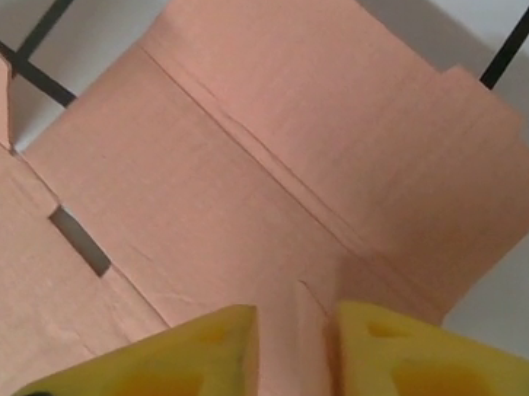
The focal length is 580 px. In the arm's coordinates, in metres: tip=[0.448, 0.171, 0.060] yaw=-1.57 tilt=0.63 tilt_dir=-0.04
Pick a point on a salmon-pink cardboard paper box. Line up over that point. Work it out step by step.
Salmon-pink cardboard paper box: pixel (268, 147)
Where the gripper would land: (289, 300)
Gap right in the picture ≈ -0.004 m
Gap up in the picture ≈ 0.035 m
Picture right, in the arm's axes = (cos(yaw), sin(yaw)) = (cos(-1.57), sin(-1.57)) = (0.001, -1.000)
Picture up, in the arm's axes = (-sin(yaw), cos(yaw)) = (1.000, 0.001)
Move = gap right × picture right + gap up × picture up = -0.004 × (0.001, -1.000) + 0.035 × (1.000, 0.001) = (0.035, 0.004) m
Target = tip + move = (0.448, 0.171) + (0.035, 0.004) = (0.483, 0.175) m
Length of the move = √(0.035² + 0.004²) = 0.035 m
Lined up before the move (within 0.02 m)? 0.035 ≥ 0.02, so no
